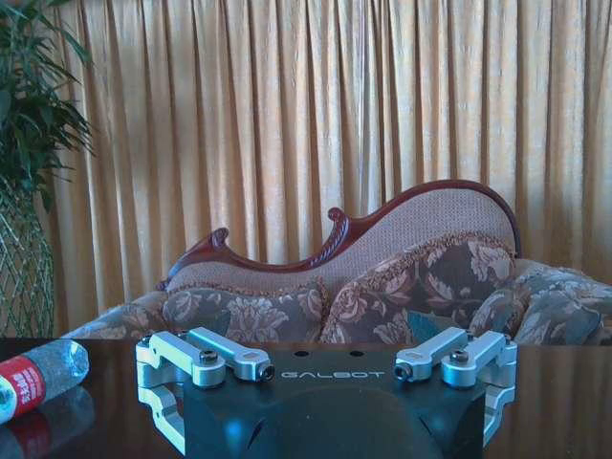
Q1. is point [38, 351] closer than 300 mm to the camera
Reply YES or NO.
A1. NO.

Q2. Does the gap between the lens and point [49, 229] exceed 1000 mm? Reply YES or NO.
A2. YES.

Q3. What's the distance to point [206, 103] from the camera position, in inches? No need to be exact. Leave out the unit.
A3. 91

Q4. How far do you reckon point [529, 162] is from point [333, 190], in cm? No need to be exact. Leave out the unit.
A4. 113

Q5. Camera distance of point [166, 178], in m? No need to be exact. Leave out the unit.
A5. 2.39

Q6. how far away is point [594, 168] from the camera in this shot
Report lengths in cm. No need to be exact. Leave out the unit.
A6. 210

